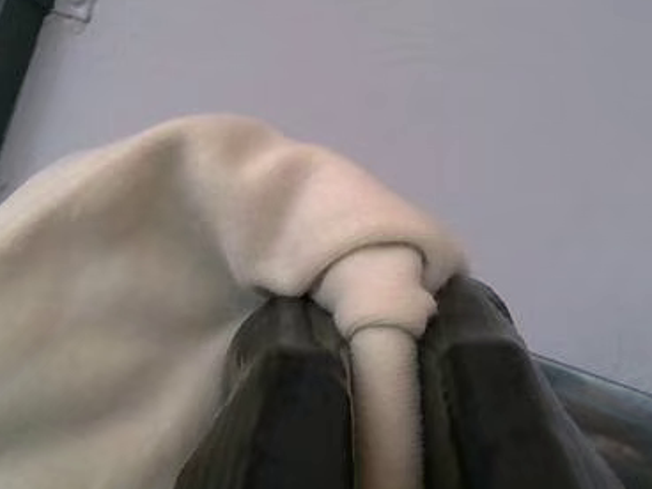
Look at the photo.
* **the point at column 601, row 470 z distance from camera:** 63mm
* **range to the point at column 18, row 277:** 84mm
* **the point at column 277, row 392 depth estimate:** 64mm
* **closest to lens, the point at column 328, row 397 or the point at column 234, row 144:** the point at column 328, row 397
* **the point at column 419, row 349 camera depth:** 77mm
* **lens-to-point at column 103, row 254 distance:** 89mm
